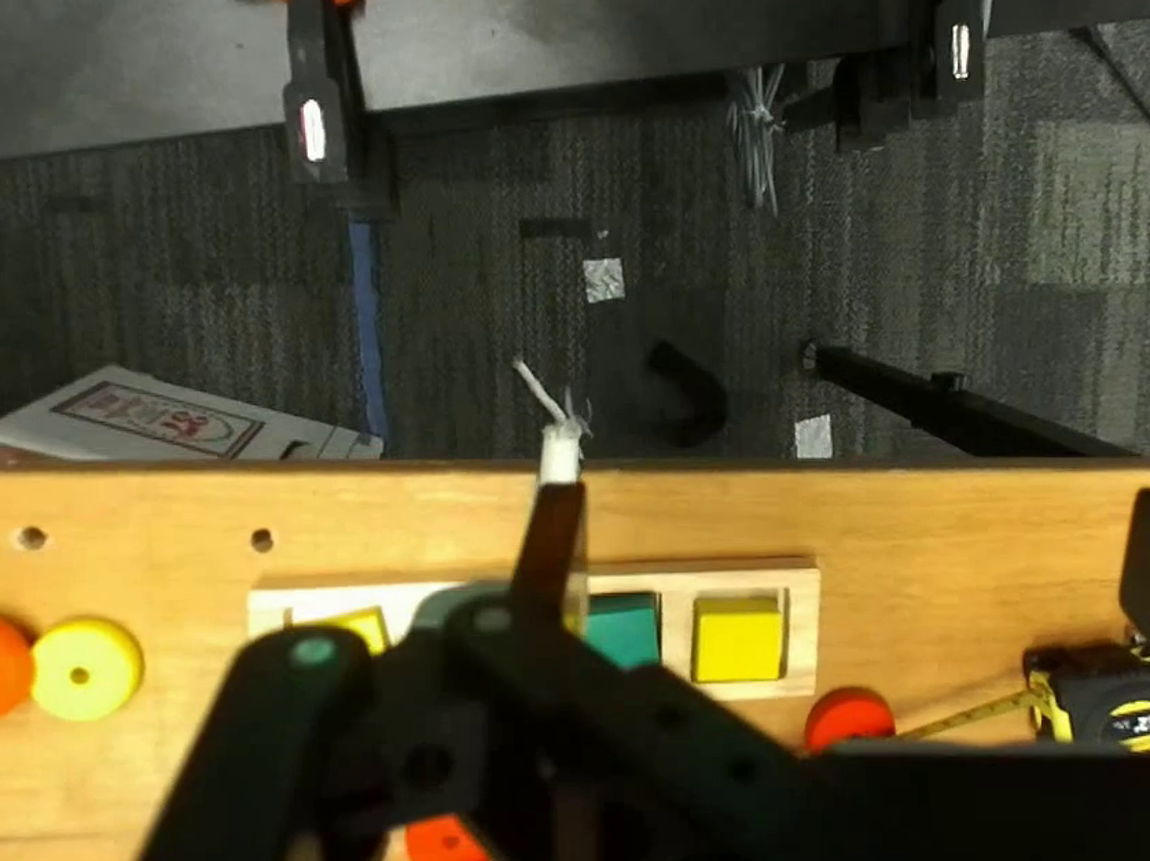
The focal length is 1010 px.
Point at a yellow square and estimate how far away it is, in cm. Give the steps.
Position in the image: (738, 647)
Edges: (691, 638), (787, 638)
Size in the image = 787 - 691 = 96 px
Physical size ≈ 3.8 cm
Distance = focal length * physical size / size in the image = 1010 * 3.8 / 96 = 40.0 cm
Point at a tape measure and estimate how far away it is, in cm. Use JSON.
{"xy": [1143, 710], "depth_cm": 40.1}
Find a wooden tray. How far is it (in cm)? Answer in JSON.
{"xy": [803, 643], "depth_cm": 39.8}
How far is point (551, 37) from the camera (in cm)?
37.6
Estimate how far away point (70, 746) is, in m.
0.381
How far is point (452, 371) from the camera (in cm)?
124.3
